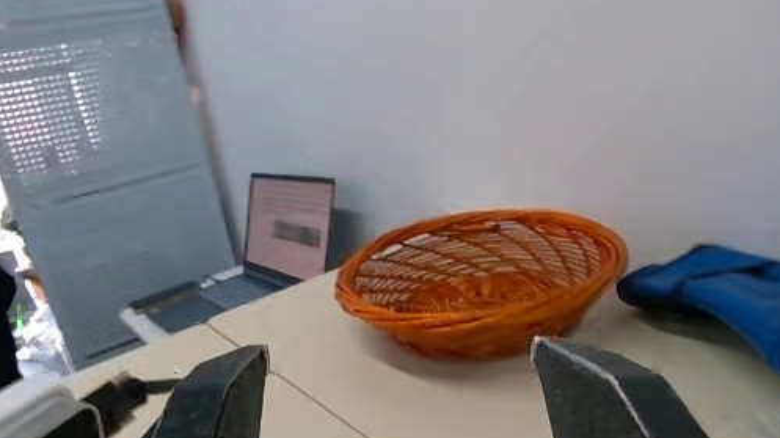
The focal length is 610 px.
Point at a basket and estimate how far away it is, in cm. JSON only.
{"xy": [463, 286], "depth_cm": 66.9}
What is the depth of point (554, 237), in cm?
64.4
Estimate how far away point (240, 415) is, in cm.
8.2
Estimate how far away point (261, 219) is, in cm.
120.3
